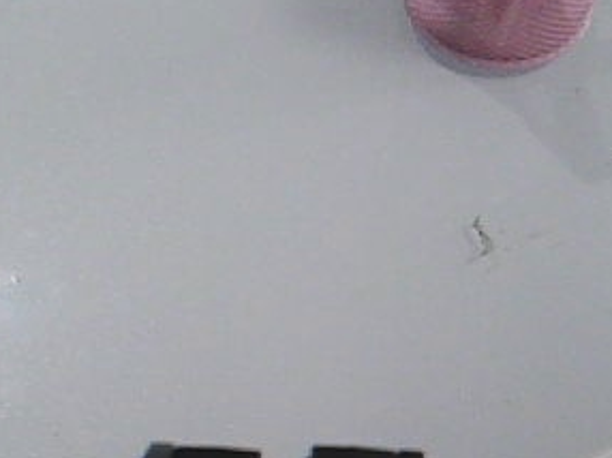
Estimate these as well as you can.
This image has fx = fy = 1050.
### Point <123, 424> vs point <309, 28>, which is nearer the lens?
Point <123, 424>.

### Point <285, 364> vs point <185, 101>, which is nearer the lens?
Point <285, 364>.

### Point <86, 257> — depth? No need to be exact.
39cm.

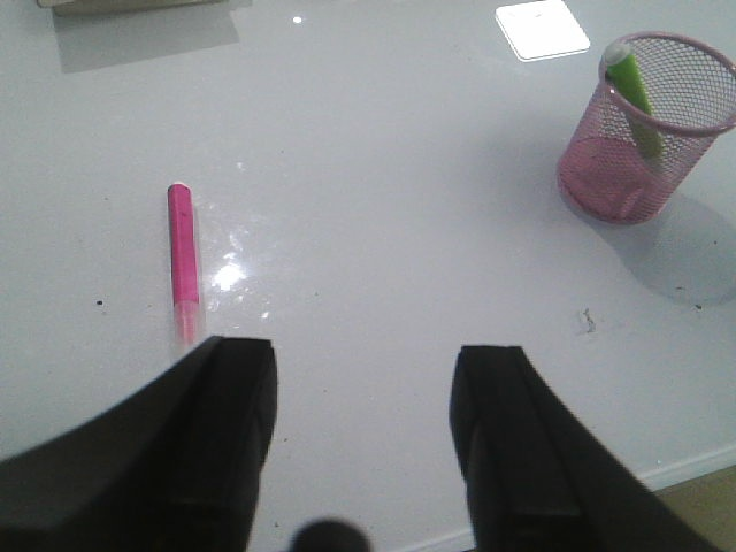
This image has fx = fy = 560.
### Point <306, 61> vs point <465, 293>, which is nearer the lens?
Point <465, 293>.

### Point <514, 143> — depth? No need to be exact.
44cm.

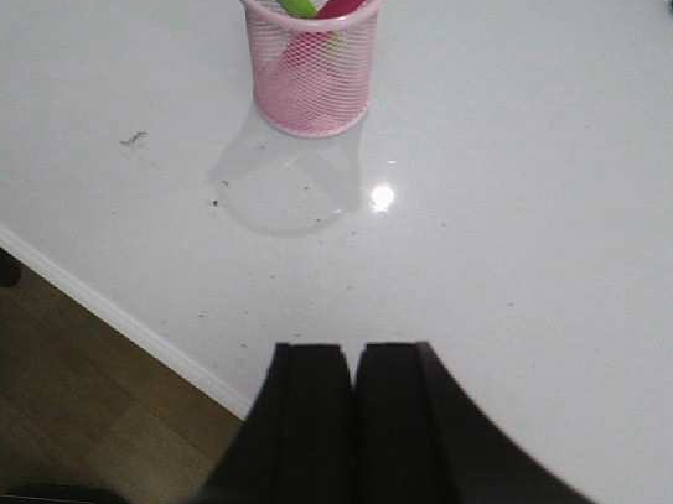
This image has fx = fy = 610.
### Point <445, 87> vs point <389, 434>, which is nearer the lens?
Point <389, 434>.

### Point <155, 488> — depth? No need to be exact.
98cm.

